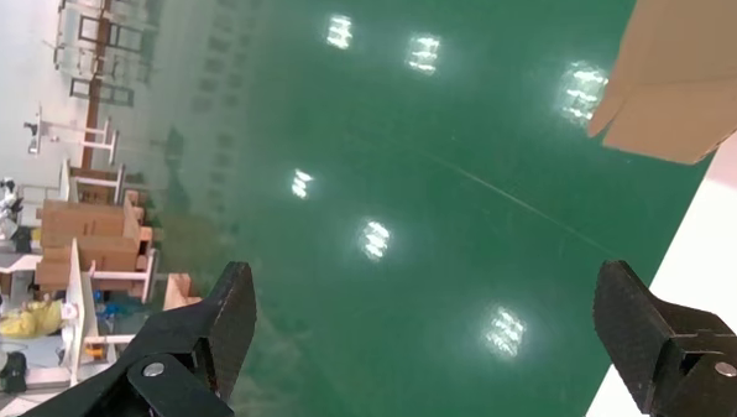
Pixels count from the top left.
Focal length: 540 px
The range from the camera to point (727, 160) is 280mm.
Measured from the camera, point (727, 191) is 278mm away.
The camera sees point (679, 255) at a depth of 295mm.
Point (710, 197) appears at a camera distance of 286mm.
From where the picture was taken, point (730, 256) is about 273mm away.
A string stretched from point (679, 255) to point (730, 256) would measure 27mm.
